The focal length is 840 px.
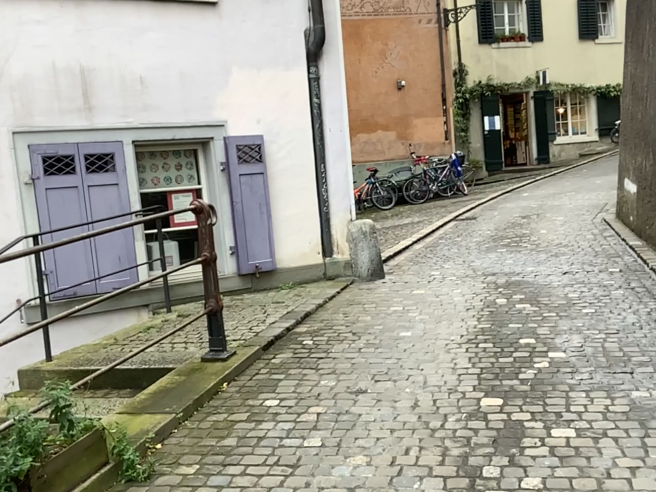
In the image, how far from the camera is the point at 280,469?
3.41 meters

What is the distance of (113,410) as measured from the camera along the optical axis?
153 inches

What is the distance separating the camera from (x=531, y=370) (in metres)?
4.38

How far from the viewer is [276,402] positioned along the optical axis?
4237 mm

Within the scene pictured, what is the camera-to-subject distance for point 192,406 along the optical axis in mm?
4240

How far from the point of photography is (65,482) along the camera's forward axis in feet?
10.6

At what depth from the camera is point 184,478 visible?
11.2 ft

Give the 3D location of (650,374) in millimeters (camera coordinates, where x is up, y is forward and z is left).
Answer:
(-646, 4171, -1621)

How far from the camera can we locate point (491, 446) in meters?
3.46

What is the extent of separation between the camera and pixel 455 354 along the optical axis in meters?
4.80
